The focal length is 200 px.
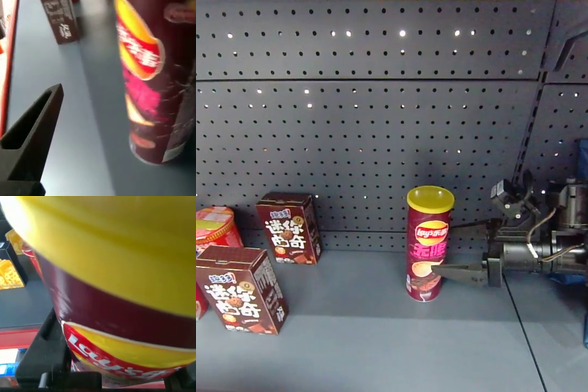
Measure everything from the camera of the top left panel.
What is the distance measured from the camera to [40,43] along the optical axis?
1.321 ft

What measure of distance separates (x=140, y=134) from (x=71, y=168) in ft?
0.374

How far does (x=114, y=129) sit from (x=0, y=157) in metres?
0.198

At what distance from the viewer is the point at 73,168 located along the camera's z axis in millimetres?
246

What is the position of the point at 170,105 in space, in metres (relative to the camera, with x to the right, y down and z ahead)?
(0.047, 0.005, 0.121)

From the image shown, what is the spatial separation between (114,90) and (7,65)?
0.205 m

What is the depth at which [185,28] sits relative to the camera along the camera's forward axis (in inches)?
3.03

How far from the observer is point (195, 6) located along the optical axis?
0.069 metres

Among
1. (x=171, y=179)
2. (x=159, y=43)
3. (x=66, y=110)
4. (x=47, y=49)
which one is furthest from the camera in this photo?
(x=47, y=49)

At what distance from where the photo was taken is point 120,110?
0.282 m

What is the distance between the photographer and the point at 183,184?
21.5 cm

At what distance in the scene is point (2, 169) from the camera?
73 millimetres

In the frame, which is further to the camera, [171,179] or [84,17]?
[84,17]

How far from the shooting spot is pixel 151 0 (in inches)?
2.93

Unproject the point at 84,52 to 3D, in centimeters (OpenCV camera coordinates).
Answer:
(-2.3, -8.4, 36.7)

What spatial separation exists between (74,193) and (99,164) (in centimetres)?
4.2

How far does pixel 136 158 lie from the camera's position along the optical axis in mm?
240

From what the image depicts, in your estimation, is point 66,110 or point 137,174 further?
point 66,110

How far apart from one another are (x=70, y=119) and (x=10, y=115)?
9.2cm

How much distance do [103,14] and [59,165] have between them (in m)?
0.331

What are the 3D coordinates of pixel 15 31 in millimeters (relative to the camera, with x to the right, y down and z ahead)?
(-173, -143, 444)

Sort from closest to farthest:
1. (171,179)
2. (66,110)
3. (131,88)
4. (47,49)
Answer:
(131,88)
(171,179)
(66,110)
(47,49)

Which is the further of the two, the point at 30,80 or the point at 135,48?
the point at 30,80
